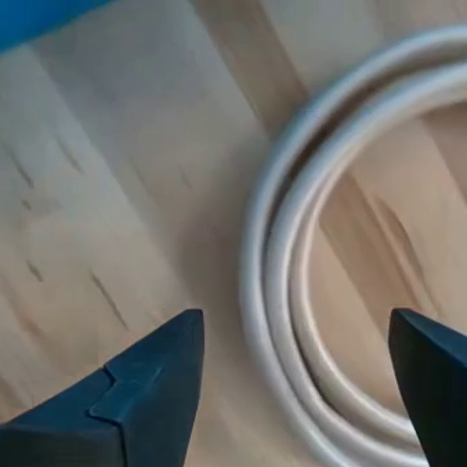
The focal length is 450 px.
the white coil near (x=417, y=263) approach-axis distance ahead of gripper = 2.9 cm
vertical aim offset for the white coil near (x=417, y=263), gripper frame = up: 0.4 cm
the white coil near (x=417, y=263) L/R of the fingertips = right
